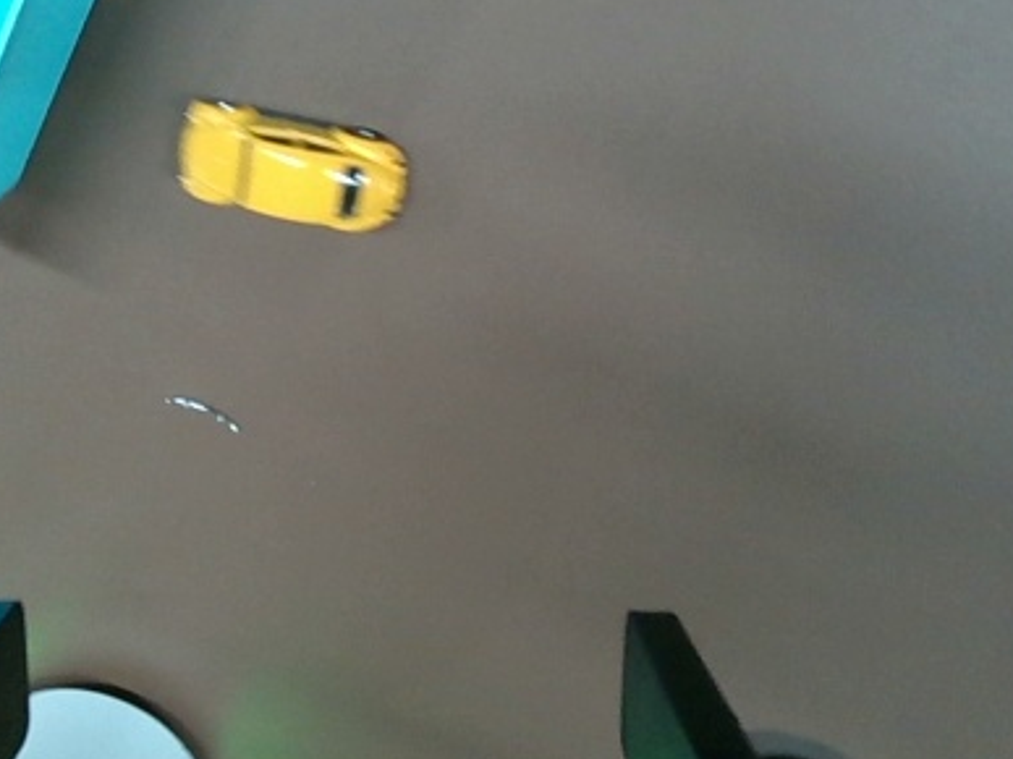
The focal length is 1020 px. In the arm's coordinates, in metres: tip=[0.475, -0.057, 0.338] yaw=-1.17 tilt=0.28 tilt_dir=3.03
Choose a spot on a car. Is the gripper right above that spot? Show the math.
Car: at (263, 160)
Where the gripper would land: (467, 181)
Gap right in the image: about -0.096 m
Gap up in the image: about 0.011 m
Image right, in the arm's axes = (cos(yaw), sin(yaw)) = (cos(-1.17), sin(-1.17)) = (0.390, -0.921)
Image up, in the arm's axes = (-sin(yaw), cos(yaw)) = (0.921, 0.390)
Move = gap right * image right + gap up * image up = -0.096 * (0.390, -0.921) + 0.011 * (0.921, 0.390) = (-0.027, 0.093) m
New position = tip + move = (0.475, -0.057) + (-0.027, 0.093) = (0.448, 0.036) m
Length of the move = sqrt((-0.027)^2 + 0.093^2) = 0.097 m
Lined up (within 0.02 m)? 0.097 >= 0.02, so no
